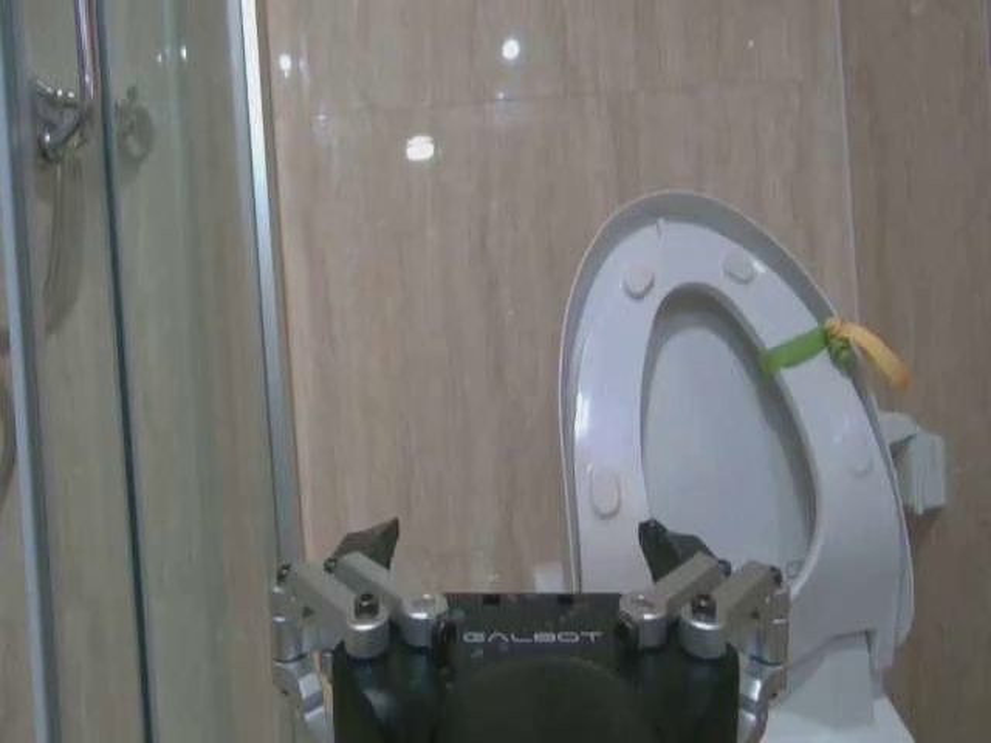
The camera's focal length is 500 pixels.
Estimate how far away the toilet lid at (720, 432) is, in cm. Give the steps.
True size ≈ 37.9 cm
Edge pixels: (562, 444), (877, 421)
Size in the image = √((877 − 562)² + (444 − 421)²) = 316 px
Depth = focal length × true size ÷ size in the image = 500 × 37.9 ÷ 316 = 60.0 cm
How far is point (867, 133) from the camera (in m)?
0.947
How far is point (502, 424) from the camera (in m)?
0.893
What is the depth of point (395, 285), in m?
0.888
